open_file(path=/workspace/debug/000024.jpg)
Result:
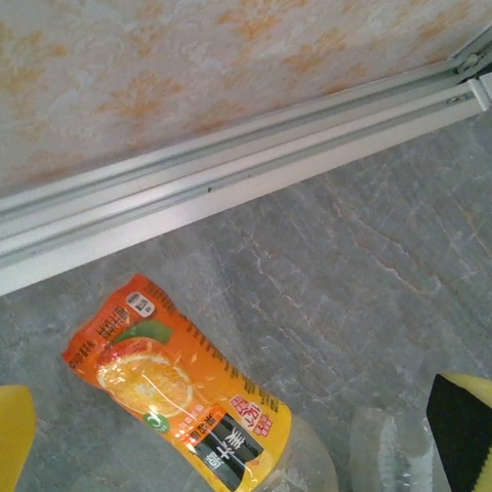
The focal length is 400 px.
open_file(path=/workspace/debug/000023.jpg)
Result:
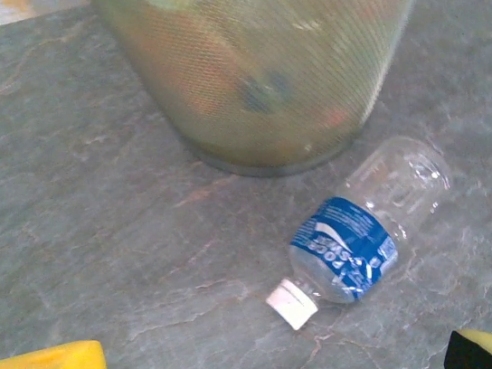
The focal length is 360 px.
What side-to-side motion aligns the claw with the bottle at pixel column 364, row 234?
Right: 2.3 inches.
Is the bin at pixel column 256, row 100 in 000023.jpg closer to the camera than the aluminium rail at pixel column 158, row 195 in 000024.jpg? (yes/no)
Yes.
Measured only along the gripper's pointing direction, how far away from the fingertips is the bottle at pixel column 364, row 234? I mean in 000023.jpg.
5.4 inches.
